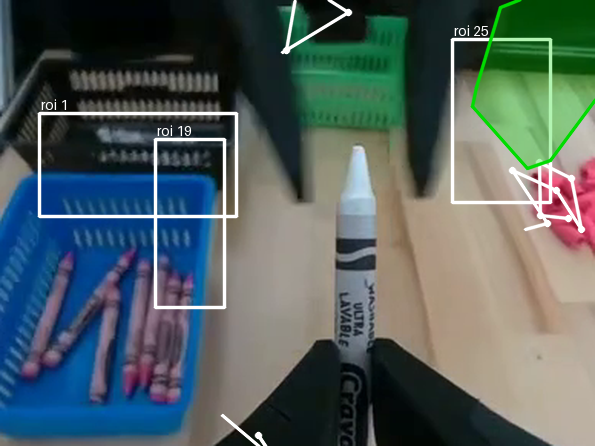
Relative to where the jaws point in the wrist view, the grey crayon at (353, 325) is one centimetre up.
